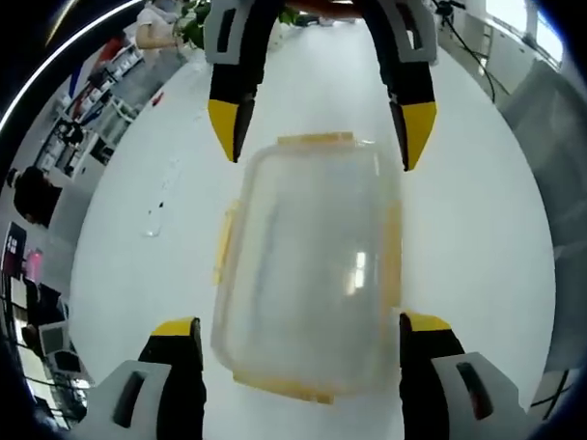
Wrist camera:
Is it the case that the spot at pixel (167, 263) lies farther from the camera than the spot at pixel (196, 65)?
No

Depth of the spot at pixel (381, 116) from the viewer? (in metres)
Around 0.233 m.

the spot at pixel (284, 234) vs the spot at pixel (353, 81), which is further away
the spot at pixel (353, 81)

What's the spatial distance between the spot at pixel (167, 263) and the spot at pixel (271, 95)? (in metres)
The distance is about 0.324 m.

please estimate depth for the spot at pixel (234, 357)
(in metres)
I'd estimate 0.165 m.

